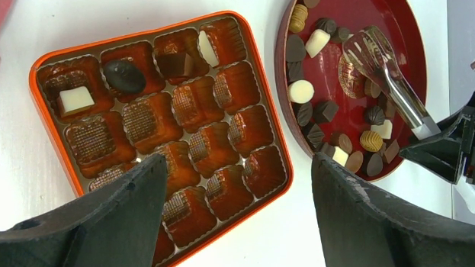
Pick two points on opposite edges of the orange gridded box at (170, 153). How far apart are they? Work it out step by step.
True size ≈ 18.2 cm
Edge pixels: (132, 34), (201, 247)
Size in pixels = √((201 - 132)² + (247 - 34)²) = 224 px
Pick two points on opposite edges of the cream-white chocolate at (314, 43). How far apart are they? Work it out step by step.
True size ≈ 3.1 cm
Edge pixels: (308, 53), (324, 31)
Size in pixels = √((324 - 308)² + (53 - 31)²) = 27 px
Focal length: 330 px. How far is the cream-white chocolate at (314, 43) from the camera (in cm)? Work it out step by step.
Distance from the camera = focal length × true size / size in pixels = 330 × 3.1 / 27 = 37.9 cm
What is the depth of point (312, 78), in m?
0.419
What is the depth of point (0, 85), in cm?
24.7
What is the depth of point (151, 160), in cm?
13.0
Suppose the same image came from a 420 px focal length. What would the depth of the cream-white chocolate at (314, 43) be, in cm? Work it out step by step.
Distance from the camera = focal length × true size / size in pixels = 420 × 3.1 / 27 = 48.2 cm
